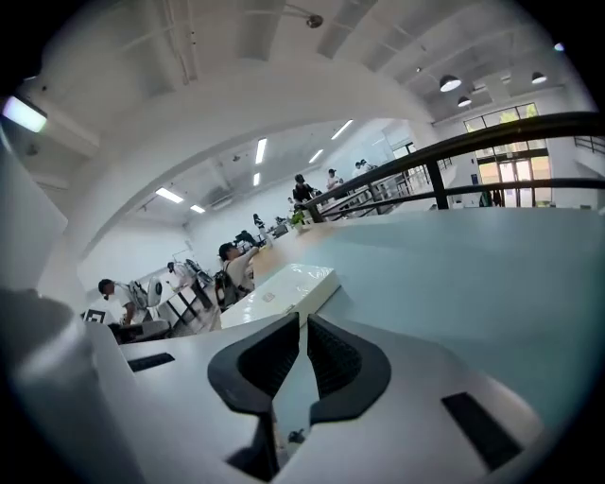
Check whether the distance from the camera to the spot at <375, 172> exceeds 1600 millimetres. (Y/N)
N
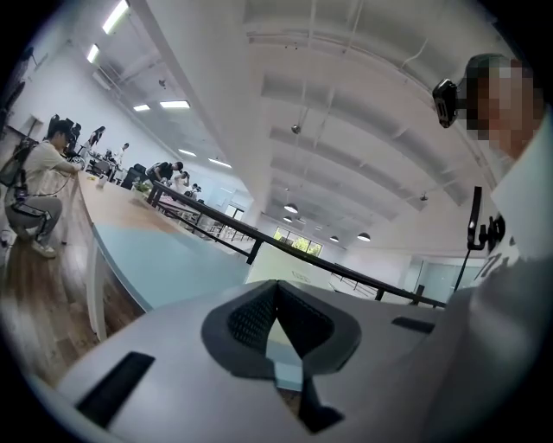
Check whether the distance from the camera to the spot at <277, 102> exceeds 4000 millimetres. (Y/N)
N
